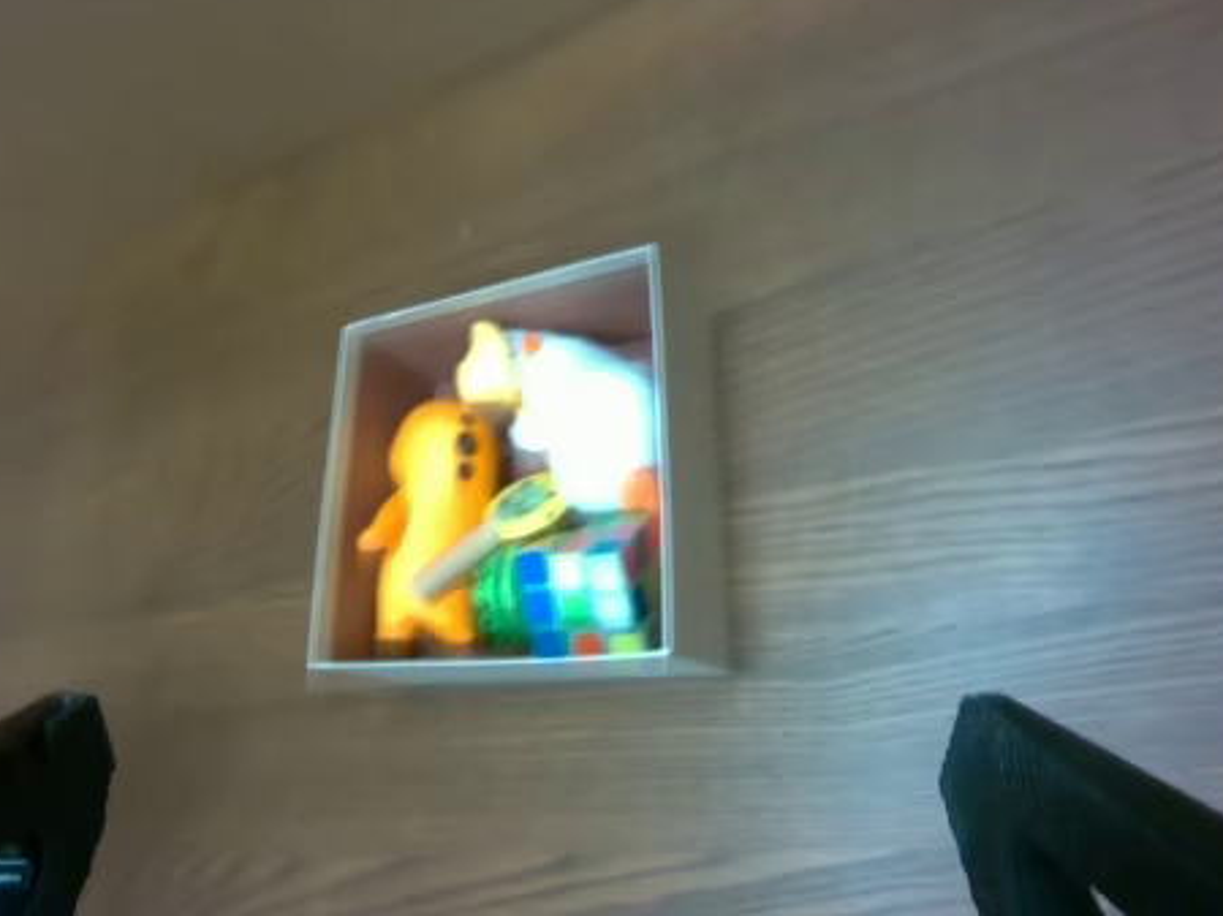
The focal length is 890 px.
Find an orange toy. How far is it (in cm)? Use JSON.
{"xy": [447, 438], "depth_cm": 48.4}
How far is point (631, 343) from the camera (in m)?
0.51
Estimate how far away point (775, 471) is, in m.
0.45
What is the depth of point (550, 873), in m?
0.44
